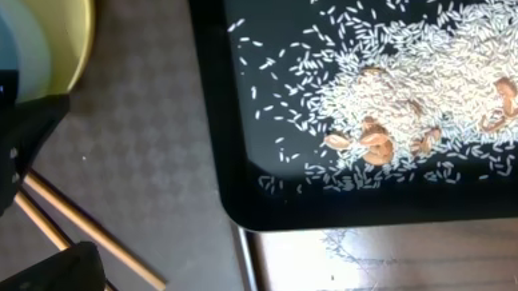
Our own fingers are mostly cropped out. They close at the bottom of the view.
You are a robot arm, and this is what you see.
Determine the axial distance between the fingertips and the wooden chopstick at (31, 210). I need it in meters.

0.21 m.

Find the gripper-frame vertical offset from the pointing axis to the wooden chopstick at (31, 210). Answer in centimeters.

Down: 13 cm.

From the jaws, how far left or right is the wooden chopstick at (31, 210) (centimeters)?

Left: 22 cm.

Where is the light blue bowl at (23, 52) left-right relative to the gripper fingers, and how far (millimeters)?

Left: 193 mm.

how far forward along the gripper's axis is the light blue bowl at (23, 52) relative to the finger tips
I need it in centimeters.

21 cm.

